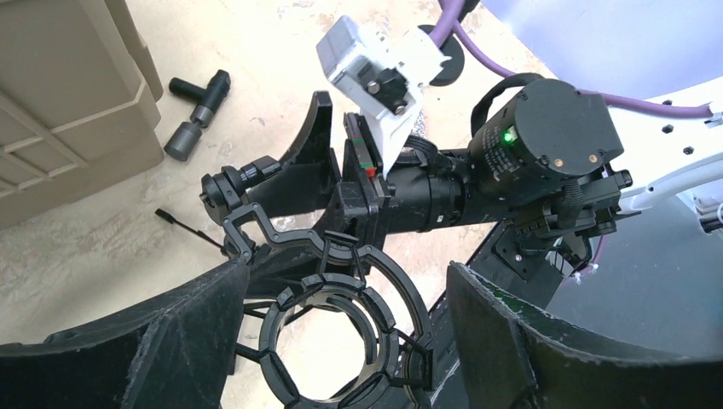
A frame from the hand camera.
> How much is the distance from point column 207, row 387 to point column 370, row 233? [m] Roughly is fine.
0.11 metres
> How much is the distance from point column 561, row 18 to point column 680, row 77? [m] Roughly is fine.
0.21 metres
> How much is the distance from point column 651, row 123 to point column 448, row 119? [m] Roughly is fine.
0.35 metres
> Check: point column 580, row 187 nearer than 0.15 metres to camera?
no
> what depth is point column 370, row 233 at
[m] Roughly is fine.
0.20 metres
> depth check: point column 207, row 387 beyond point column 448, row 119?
no
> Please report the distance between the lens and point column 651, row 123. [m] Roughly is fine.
0.24 metres
